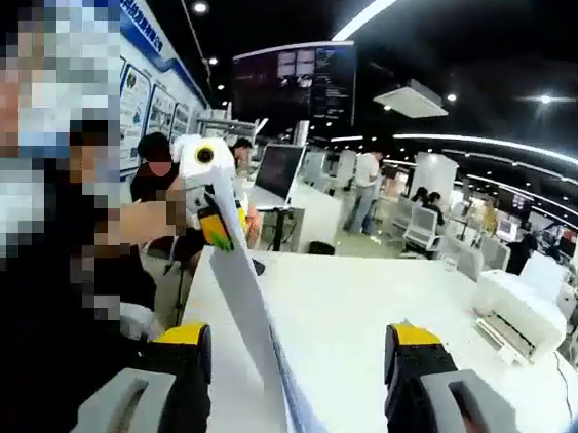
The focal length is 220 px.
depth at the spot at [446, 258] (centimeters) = 85.2
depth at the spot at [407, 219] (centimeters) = 334.5
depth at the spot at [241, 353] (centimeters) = 31.0
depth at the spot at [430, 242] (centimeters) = 258.4
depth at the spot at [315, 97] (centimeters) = 74.0
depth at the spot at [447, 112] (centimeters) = 236.2
